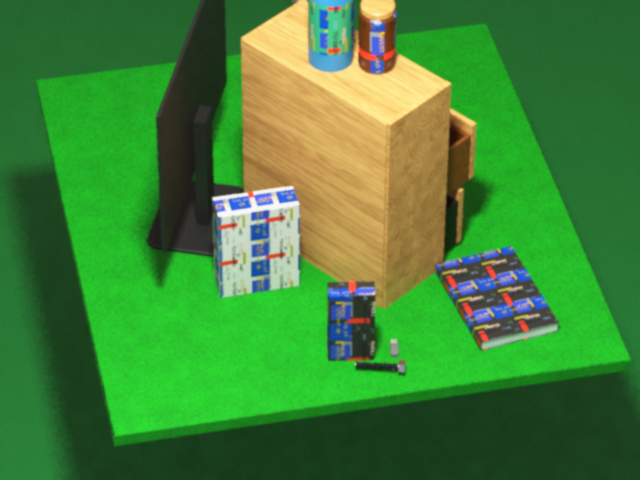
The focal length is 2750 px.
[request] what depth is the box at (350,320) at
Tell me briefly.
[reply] About 5.28 meters from the camera.
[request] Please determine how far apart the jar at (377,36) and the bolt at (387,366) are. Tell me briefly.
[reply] Around 0.64 meters, point to point.
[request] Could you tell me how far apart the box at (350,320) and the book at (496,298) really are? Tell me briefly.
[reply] About 0.34 meters.
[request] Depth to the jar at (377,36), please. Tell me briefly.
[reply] The depth is 5.20 meters.
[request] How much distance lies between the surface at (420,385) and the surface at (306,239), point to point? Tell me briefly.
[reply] About 0.43 meters apart.
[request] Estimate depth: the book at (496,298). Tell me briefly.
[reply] Roughly 5.45 meters.
